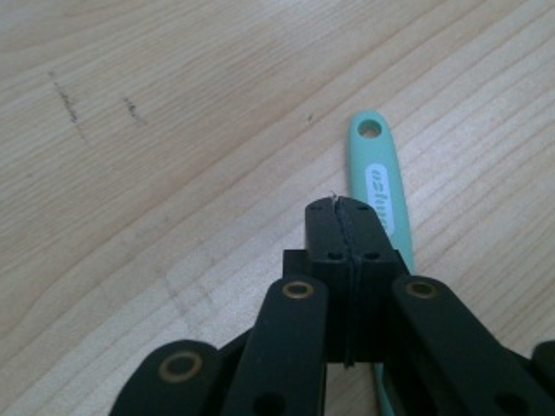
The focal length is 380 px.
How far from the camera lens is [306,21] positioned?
0.16 metres

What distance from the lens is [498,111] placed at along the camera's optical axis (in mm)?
132

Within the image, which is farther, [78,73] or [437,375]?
[78,73]

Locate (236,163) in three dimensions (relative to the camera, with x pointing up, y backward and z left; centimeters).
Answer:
(1.6, -13.7, 1.4)

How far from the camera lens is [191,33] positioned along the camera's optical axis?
0.526 feet

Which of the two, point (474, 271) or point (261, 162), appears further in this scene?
point (261, 162)

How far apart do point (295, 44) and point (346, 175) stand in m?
0.06

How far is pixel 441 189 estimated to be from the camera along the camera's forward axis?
0.12 metres

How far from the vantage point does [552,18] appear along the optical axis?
0.14m

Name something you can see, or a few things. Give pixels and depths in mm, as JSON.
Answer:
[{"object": "green tool handle", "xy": [380, 186], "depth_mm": 117}]

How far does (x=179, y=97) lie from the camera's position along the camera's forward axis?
0.15 metres

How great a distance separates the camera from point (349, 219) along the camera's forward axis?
91 millimetres

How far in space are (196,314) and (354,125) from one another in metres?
0.08

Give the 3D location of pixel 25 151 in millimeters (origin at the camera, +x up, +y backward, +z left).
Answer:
(22, -151, 98)

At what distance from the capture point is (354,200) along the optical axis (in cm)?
10.2

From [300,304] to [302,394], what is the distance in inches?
0.80

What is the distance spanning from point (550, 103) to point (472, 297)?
3.08 inches

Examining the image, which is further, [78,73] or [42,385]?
[78,73]
